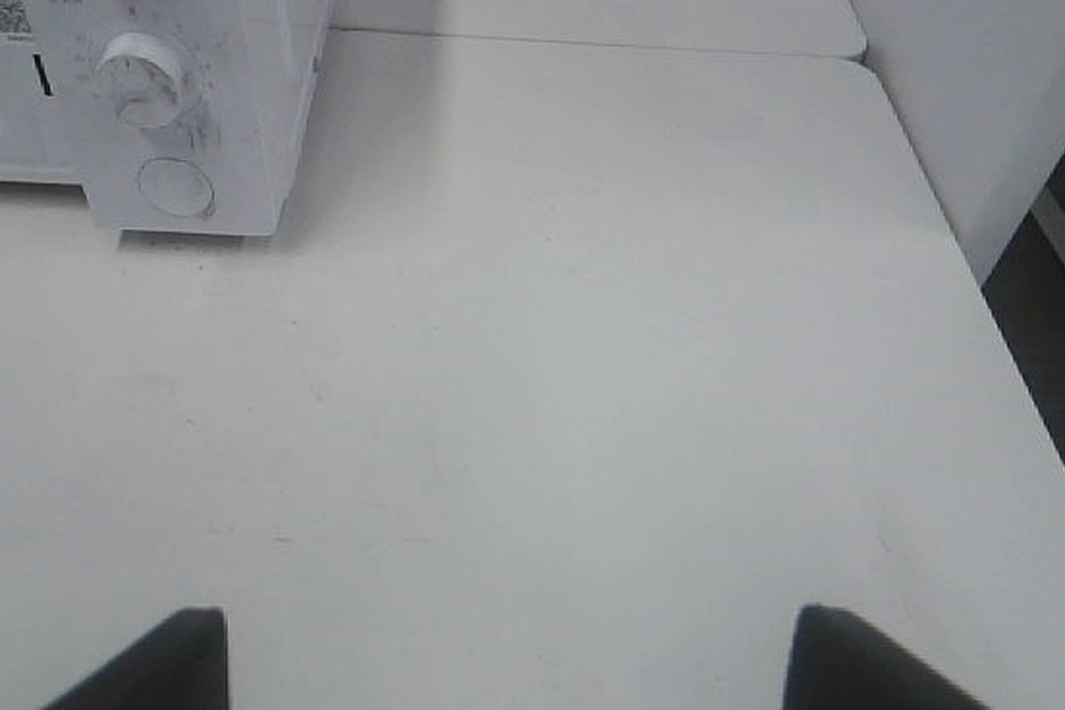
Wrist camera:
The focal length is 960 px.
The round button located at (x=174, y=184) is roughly 37 mm across.
